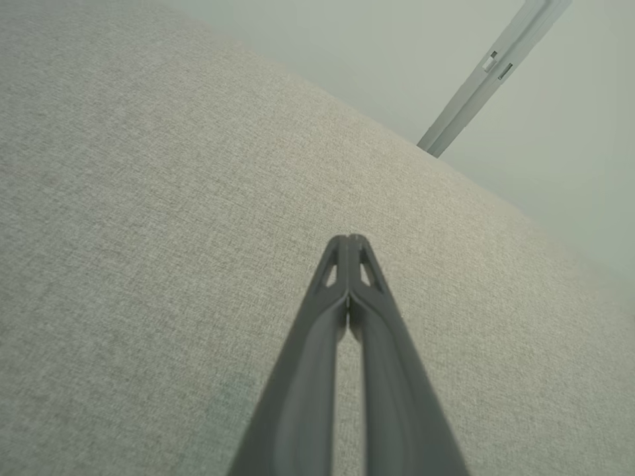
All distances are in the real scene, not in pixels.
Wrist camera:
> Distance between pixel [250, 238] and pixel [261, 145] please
3.6 inches
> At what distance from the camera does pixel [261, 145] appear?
9.8 inches
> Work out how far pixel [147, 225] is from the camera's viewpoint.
6.7 inches
